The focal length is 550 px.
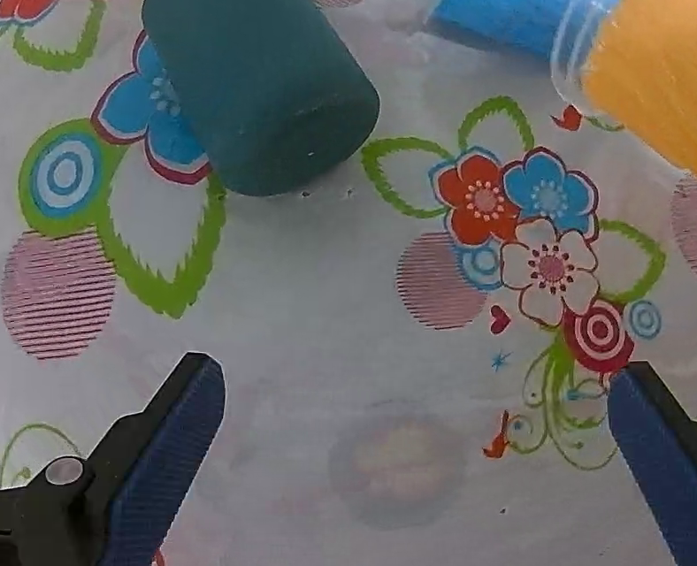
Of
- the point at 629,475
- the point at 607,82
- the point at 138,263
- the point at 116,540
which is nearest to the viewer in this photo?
the point at 116,540

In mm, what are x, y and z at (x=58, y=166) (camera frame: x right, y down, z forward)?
(-133, -48, 219)

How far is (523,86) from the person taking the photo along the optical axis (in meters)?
0.23

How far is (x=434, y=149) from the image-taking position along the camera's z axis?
0.724 feet

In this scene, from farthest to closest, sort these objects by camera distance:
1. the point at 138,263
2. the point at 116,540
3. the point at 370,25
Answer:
1. the point at 370,25
2. the point at 138,263
3. the point at 116,540

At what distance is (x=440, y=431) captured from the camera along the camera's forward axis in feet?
0.62

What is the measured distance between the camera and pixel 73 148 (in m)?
0.22

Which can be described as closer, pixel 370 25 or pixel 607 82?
pixel 607 82

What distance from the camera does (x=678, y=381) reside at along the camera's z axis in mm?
190

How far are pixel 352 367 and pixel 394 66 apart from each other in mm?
135

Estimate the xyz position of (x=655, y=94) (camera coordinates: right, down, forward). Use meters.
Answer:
(0.078, -0.047, 0.116)

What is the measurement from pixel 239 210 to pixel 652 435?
0.17 meters

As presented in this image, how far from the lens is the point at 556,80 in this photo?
224 mm

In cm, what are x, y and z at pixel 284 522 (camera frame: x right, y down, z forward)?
(-2.4, 8.5, 17.9)

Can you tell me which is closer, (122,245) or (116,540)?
(116,540)

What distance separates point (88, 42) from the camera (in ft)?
0.79

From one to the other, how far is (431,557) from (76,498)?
0.454 ft

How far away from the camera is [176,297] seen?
203mm

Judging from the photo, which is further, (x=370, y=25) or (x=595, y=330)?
(x=370, y=25)

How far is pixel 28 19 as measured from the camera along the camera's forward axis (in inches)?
9.74

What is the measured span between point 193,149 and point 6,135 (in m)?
0.11

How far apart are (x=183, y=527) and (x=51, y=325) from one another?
0.309 feet

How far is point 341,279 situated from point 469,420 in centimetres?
7.0
